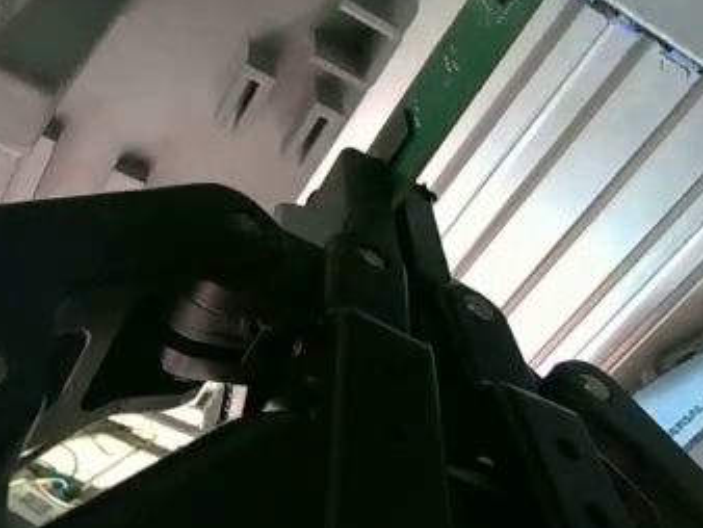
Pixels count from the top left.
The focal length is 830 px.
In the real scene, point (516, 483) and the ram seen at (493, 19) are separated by 9.3cm, point to point.
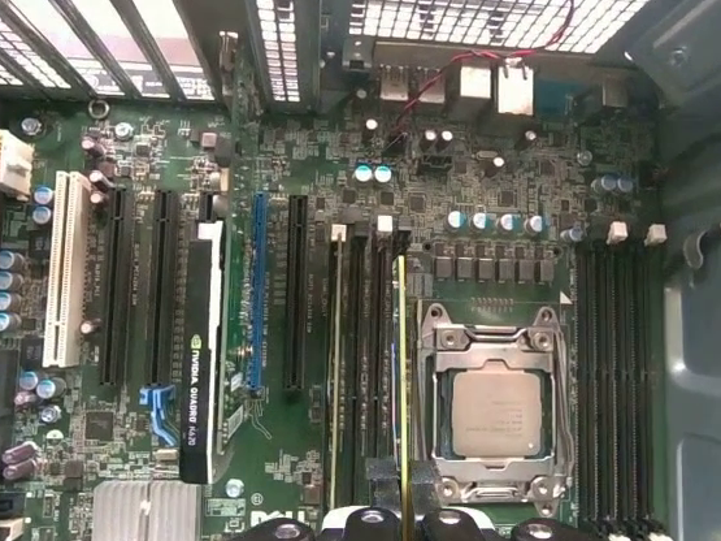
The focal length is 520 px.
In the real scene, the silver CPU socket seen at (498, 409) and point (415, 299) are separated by 6.5cm, point to point.
